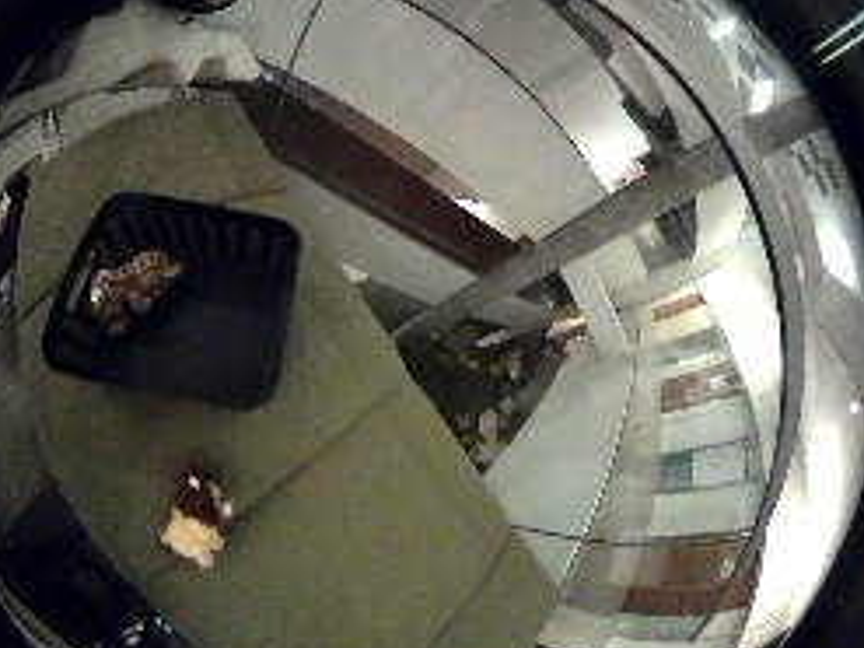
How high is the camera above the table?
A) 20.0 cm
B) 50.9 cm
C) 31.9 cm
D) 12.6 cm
B) 50.9 cm
